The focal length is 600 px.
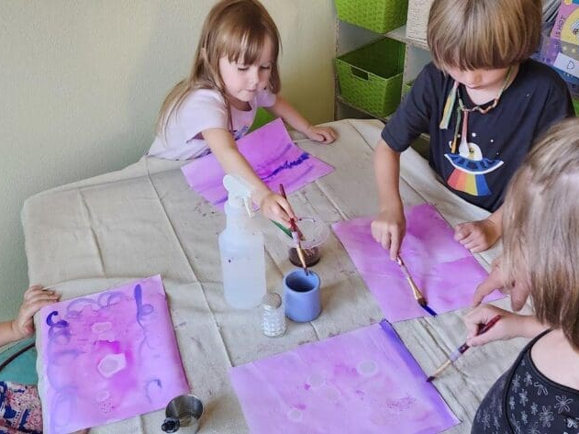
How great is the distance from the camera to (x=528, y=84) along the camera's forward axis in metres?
1.17

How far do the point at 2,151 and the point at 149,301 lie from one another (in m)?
0.64

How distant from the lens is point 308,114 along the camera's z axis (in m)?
1.95

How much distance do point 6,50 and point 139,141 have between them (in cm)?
41

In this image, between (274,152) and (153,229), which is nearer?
(153,229)

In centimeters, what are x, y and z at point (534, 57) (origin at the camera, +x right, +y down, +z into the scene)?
(59, -39, 149)

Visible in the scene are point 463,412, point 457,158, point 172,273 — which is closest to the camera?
point 463,412

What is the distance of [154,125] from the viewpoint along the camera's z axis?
158cm

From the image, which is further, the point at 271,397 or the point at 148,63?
the point at 148,63

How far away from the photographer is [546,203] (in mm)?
553

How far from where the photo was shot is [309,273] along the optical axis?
0.99 m

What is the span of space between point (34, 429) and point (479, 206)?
38.2 inches

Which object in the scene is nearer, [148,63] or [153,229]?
[153,229]

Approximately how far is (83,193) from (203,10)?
1.85 ft

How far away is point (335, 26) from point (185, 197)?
2.74 ft

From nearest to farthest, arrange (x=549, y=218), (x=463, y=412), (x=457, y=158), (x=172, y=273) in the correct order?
(x=549, y=218) → (x=463, y=412) → (x=172, y=273) → (x=457, y=158)

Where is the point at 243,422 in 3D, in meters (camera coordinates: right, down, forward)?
(-0.06, 0.28, 0.81)

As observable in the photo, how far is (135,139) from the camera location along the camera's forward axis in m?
1.57

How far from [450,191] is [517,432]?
27.6 inches

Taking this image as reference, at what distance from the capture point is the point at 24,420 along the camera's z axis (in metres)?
1.04

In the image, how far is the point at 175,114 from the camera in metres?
1.41

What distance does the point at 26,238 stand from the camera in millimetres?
1196

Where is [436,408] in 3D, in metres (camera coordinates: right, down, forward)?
(0.20, 0.26, 0.83)
